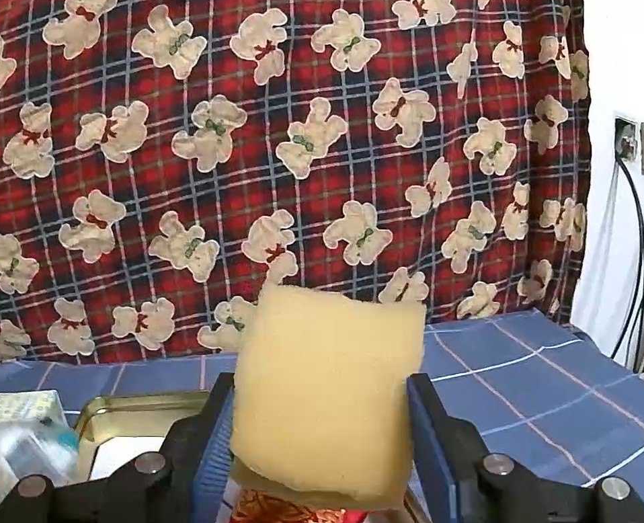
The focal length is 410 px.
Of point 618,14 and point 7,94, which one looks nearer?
point 7,94

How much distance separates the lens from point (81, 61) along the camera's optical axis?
31.0 cm

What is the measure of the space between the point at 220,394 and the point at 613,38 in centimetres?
76.6

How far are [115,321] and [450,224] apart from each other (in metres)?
0.396

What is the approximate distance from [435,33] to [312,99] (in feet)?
0.537

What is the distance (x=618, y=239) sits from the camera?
22.38 inches

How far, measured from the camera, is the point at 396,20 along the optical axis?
39.5cm

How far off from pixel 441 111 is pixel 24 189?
17.46 inches

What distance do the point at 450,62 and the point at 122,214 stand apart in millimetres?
383

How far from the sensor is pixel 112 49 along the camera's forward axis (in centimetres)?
31.9

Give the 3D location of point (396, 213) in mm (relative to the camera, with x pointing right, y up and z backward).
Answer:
(82, 53, -451)

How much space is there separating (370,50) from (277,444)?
0.409 meters

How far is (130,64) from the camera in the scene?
331 mm

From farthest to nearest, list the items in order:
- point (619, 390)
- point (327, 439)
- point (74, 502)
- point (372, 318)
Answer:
point (619, 390)
point (372, 318)
point (327, 439)
point (74, 502)

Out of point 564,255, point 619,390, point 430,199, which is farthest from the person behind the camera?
point 564,255

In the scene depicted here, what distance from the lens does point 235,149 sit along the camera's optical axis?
395mm

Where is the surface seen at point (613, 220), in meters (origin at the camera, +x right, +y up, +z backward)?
(0.482, 0.073, -0.558)

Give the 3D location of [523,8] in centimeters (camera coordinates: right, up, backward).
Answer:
(26.7, 34.0, -42.7)

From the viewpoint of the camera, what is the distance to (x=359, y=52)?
1.308 ft

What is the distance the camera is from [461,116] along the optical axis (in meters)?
0.445

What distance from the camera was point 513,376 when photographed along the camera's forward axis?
14.82 inches

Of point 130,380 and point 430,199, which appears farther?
point 430,199

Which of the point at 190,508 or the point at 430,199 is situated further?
the point at 430,199
